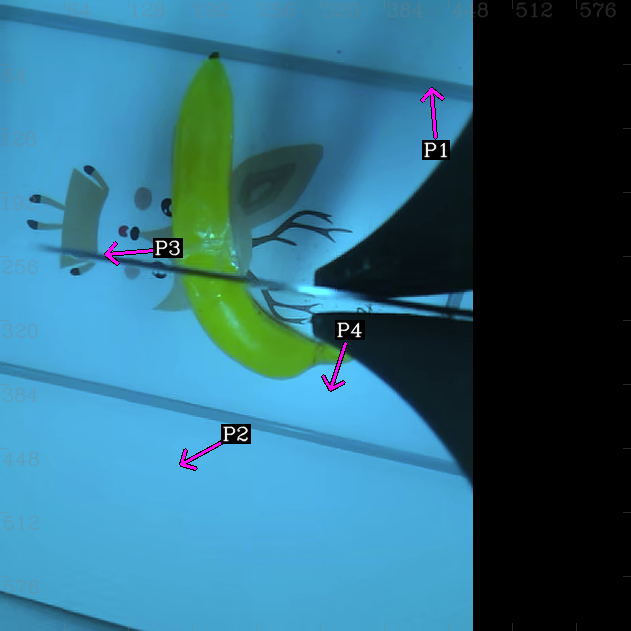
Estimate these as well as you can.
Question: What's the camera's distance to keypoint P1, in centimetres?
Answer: roughly 7.1 cm

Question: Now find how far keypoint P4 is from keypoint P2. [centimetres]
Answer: roughly 11.3 cm

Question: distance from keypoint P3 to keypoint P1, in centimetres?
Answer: roughly 25.3 cm

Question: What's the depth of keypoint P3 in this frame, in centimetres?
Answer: roughly 30.2 cm

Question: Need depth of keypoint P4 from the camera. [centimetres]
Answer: roughly 30.5 cm

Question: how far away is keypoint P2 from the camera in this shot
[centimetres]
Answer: roughly 32.8 cm

